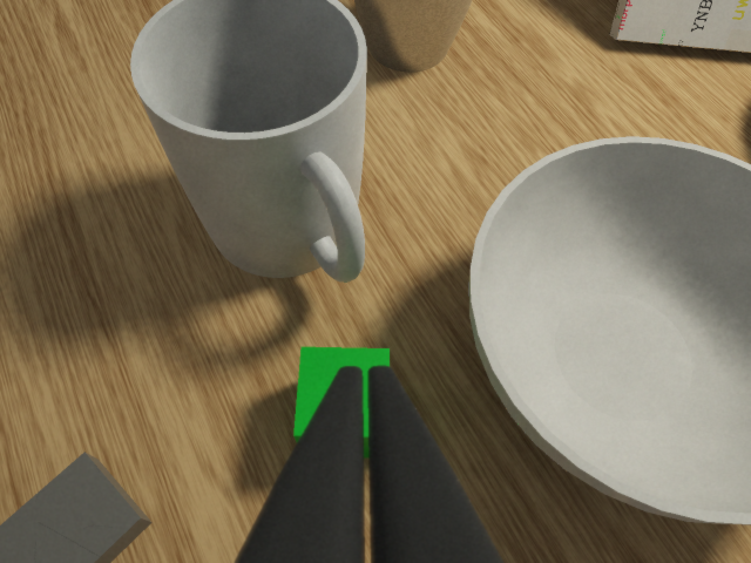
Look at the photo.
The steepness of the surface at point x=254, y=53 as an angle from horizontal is 88°.
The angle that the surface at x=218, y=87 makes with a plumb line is 2°.
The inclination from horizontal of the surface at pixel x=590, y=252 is 38°.
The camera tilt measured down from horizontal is 61°.
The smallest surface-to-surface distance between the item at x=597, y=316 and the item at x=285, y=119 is 0.037 metres.
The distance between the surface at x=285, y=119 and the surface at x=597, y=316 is 0.163 metres.
